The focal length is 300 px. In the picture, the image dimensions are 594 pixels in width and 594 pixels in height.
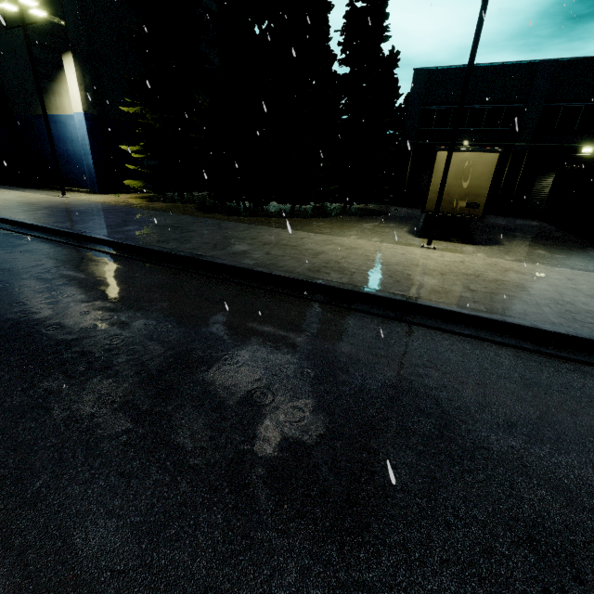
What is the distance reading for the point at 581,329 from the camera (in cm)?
515

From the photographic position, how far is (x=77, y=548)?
6.83ft

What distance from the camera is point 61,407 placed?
3.24 meters

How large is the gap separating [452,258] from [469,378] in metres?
6.19

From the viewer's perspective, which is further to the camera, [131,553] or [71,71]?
[71,71]

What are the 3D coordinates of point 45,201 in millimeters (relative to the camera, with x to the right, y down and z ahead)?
(-13393, -5075, 15844)

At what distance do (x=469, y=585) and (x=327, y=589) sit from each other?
97cm

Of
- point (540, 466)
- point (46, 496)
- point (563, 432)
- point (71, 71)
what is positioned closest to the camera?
point (46, 496)

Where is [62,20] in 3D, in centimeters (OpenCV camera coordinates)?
(-1422, -1675, 1802)

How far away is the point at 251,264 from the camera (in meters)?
7.59

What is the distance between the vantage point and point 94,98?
2070 cm

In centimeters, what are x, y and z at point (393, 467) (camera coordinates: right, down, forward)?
(90, 160, 280)

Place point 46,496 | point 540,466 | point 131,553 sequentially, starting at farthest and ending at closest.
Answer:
point 540,466 > point 46,496 > point 131,553

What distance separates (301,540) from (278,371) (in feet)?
6.60

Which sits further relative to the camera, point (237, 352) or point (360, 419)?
point (237, 352)

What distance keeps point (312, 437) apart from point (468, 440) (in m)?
1.65

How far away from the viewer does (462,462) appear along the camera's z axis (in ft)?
9.46

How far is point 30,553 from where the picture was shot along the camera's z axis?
80.3 inches

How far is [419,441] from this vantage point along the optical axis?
3.09 metres

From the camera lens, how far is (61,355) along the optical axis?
410cm

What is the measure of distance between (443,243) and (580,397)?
934cm

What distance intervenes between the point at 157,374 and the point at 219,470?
5.57ft

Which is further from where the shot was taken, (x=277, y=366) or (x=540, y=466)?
(x=277, y=366)
